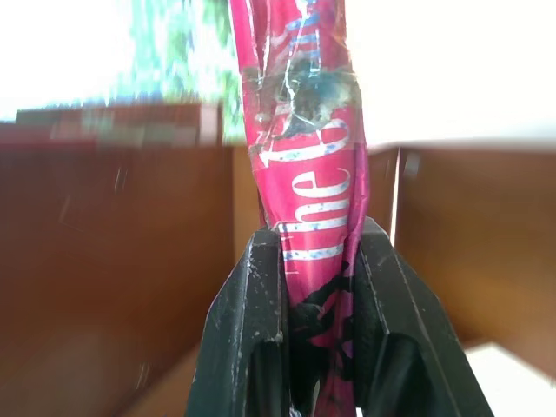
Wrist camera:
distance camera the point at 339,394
7.2cm.
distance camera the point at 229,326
6.1cm.
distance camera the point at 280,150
7.0cm.
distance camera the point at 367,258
7.0cm.
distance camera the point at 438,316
6.2cm.
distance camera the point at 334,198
6.8cm.
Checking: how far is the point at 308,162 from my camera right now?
6.8cm.
